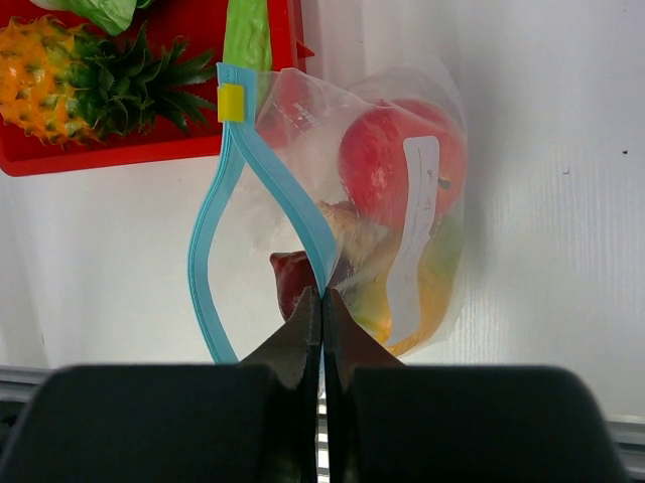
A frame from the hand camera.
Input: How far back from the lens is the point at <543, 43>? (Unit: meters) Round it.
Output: 0.27 m.
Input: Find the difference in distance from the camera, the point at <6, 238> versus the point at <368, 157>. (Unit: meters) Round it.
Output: 0.27 m.
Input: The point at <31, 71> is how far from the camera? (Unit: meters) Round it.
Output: 0.29 m.
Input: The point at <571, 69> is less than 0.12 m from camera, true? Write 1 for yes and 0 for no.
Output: 0
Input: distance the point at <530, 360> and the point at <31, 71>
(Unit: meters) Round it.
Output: 0.44 m.
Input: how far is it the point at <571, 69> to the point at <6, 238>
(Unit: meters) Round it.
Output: 0.61 m.
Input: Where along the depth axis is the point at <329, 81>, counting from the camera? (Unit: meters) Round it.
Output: 0.32 m.
